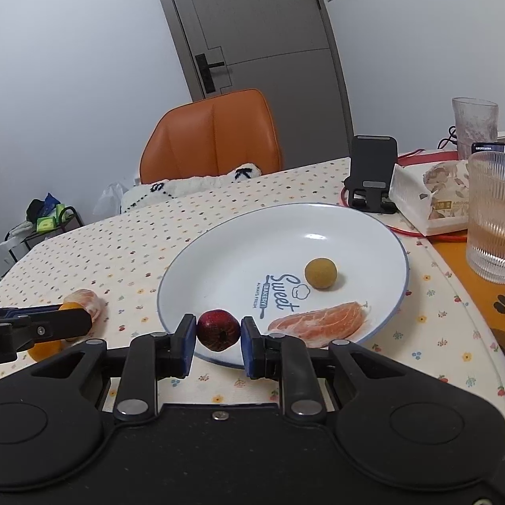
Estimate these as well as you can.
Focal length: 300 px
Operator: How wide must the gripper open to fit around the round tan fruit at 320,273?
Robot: 2.7 centimetres.
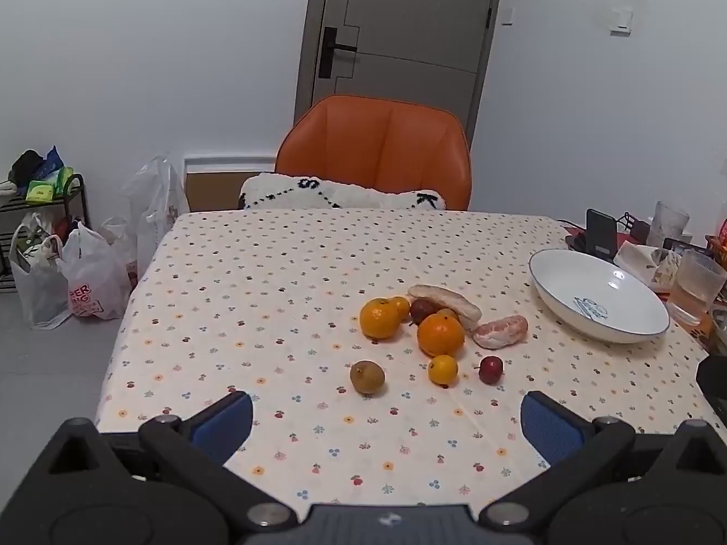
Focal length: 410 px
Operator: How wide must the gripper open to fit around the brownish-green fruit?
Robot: 2.8 centimetres.
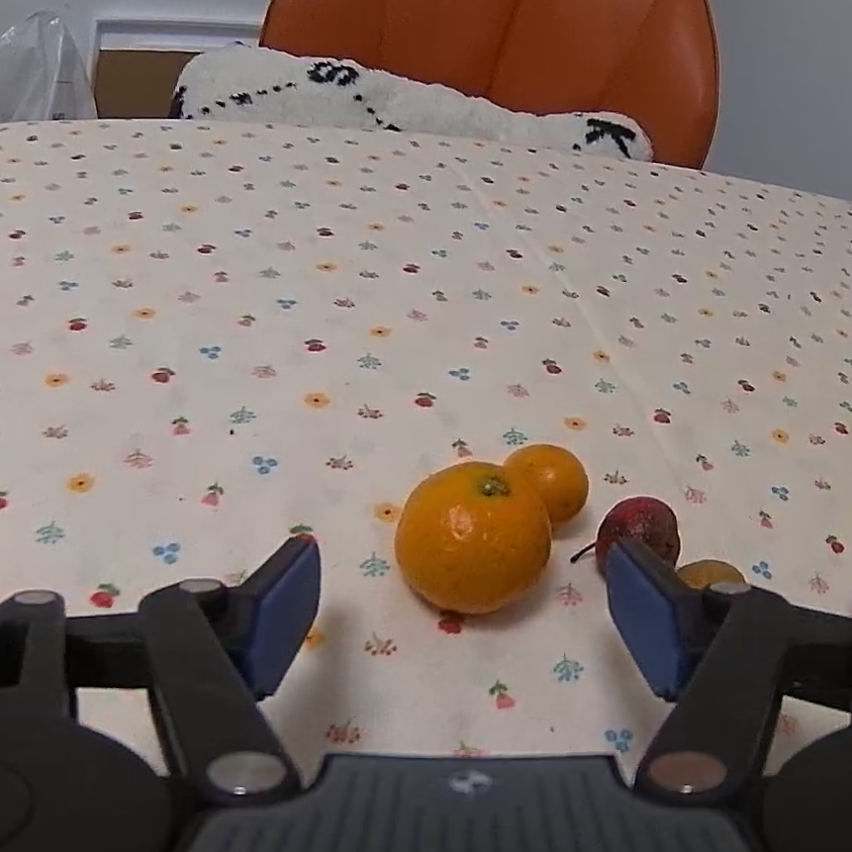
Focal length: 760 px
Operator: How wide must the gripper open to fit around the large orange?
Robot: 3.8 centimetres.
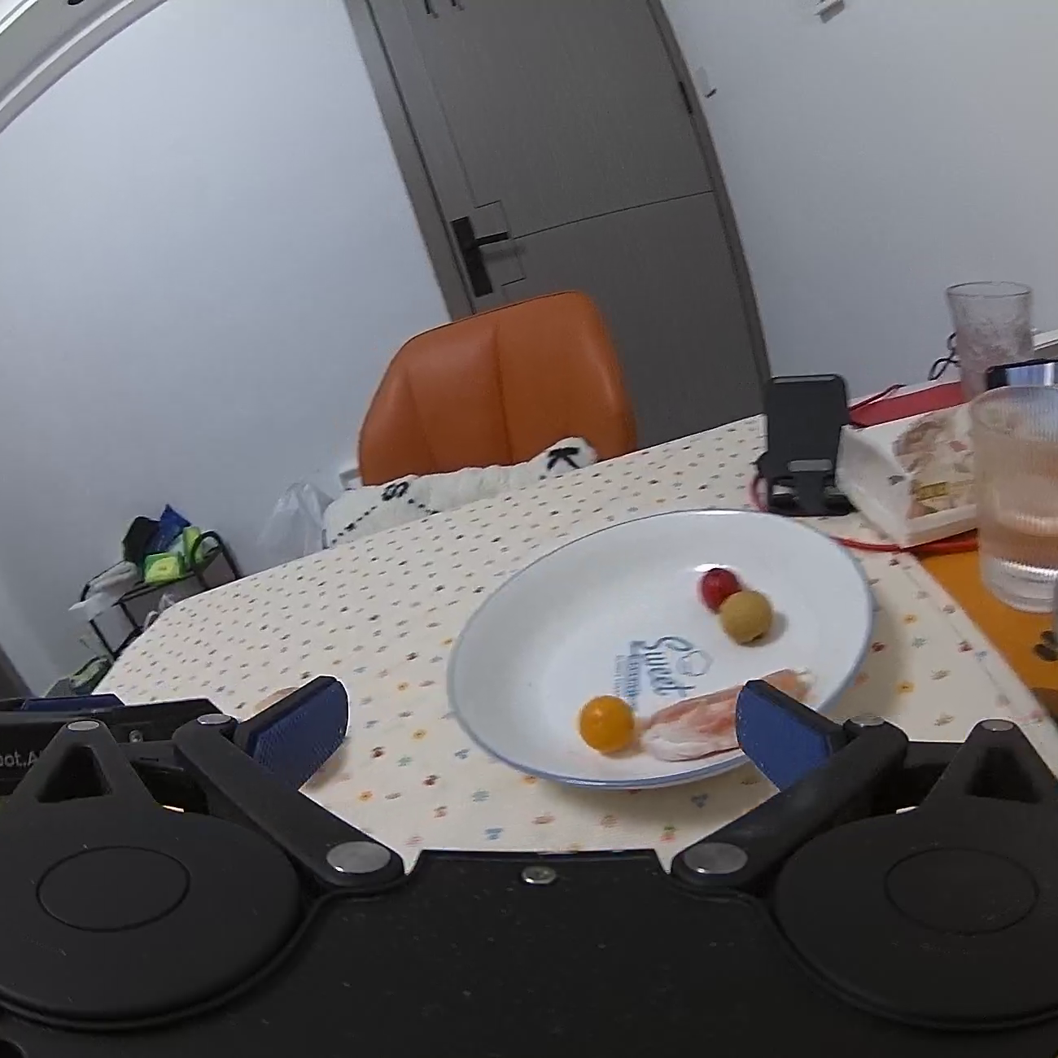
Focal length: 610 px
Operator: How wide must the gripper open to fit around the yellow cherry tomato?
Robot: 2.5 centimetres.
